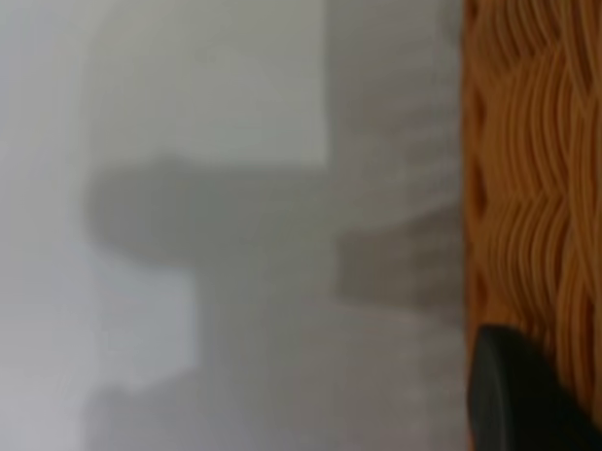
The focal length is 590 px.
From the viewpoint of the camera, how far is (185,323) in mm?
202

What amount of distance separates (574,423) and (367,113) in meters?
0.142

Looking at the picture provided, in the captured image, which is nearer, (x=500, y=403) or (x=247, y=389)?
(x=500, y=403)

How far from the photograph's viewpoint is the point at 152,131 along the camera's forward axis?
0.202 m

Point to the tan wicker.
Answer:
(539, 168)

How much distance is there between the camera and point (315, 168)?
0.209m

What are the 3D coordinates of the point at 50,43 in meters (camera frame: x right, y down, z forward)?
(-0.082, -0.060, 0.199)

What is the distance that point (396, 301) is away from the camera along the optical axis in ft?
0.696

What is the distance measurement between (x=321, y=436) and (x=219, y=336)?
0.164ft

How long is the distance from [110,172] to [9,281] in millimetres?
48

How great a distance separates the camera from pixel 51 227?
0.648 ft

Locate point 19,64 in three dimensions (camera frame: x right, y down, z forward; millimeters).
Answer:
(-91, -52, 197)

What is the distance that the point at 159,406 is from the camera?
0.200 metres

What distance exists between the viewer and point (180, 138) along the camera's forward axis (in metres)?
0.203

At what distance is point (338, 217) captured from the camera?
21.0 centimetres

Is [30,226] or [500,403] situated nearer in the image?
[500,403]

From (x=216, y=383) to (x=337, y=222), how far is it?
2.74 inches
